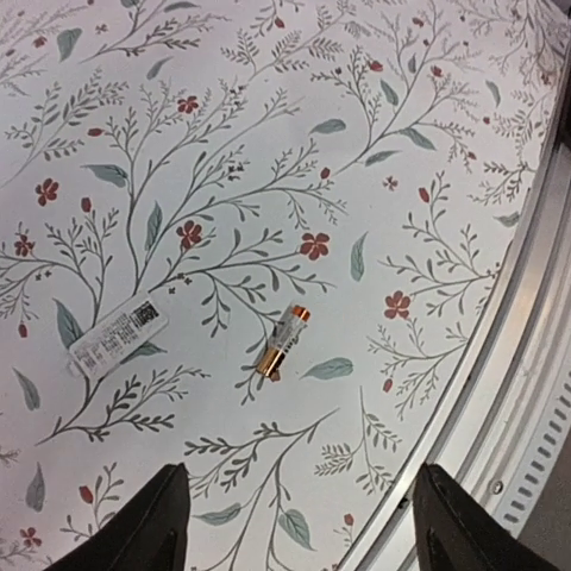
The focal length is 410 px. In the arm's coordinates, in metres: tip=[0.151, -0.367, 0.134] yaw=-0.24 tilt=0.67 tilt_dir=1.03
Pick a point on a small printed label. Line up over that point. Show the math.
Small printed label: pixel (136, 320)
Spot straight below the gripper: (249, 419)
Error right in the image ~ -0.064 m
Error up in the image ~ 0.051 m
Image right, in the arm's axes = (cos(yaw), sin(yaw)) = (cos(-0.24), sin(-0.24)) = (0.971, -0.238)
Image up, in the arm's axes = (-sin(yaw), cos(yaw)) = (0.238, 0.971)
Move = error right * image right + error up * image up = -0.064 * (0.971, -0.238) + 0.051 * (0.238, 0.971) = (-0.050, 0.065) m
Target = tip + move = (0.151, -0.367) + (-0.050, 0.065) = (0.101, -0.302) m
Distance to move = sqrt((-0.050)**2 + 0.065**2) = 0.082 m
Lined up already (within 0.02 m)? 0.082 >= 0.02, so no
